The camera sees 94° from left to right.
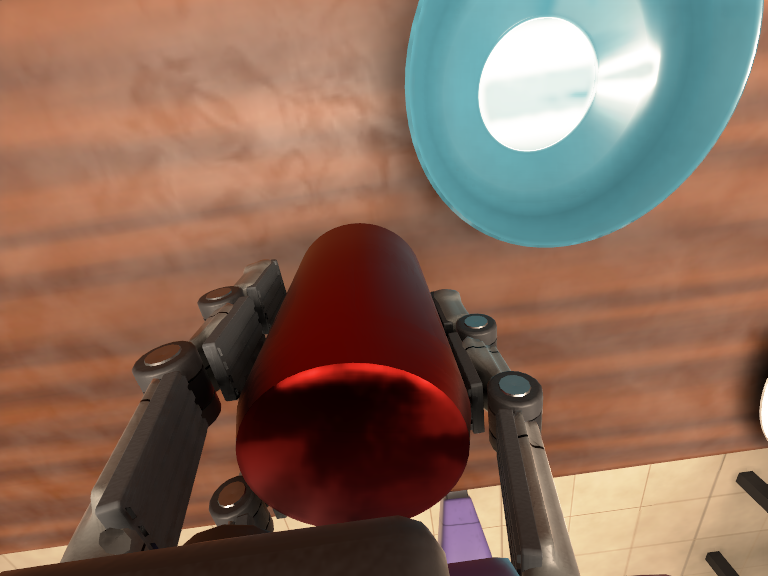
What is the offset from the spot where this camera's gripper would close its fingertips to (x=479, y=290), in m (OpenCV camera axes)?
(0.083, -0.022, 0.128)

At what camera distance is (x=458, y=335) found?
129 mm

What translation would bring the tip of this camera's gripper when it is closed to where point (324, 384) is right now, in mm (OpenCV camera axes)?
(-5, -2, -71)

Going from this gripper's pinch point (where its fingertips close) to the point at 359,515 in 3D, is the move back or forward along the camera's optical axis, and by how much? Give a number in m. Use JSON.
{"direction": "back", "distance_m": 0.051}

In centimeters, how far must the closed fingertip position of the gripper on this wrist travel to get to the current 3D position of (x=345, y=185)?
13.1

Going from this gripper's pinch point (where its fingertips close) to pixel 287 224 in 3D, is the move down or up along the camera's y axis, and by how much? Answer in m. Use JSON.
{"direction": "up", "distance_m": 0.068}

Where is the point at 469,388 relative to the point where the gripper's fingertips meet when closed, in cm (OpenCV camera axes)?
(3.4, 0.6, -4.6)

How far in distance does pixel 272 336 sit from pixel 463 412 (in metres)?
0.056

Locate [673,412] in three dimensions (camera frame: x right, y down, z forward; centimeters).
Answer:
(27.7, 11.9, 34.4)

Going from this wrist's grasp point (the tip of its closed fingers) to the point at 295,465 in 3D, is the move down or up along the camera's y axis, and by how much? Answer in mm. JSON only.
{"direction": "down", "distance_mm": 22}

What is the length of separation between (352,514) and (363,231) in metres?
0.111

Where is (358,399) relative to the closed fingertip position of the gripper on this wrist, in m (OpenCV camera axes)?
(0.003, 0.002, -0.069)

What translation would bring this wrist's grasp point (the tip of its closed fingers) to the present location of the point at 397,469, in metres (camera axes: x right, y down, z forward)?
(0.012, 0.024, -0.058)

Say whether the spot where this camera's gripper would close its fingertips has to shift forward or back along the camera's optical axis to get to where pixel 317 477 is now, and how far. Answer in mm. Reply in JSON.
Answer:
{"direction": "back", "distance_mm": 58}

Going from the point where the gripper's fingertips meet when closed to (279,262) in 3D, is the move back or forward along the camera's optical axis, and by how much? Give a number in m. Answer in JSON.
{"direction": "forward", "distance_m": 0.111}

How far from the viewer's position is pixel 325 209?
249mm

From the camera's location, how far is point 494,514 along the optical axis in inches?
64.28

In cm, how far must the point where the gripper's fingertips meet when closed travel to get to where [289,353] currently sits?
6.8

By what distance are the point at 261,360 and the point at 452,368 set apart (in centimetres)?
5.0

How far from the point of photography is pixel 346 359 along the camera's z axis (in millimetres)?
81
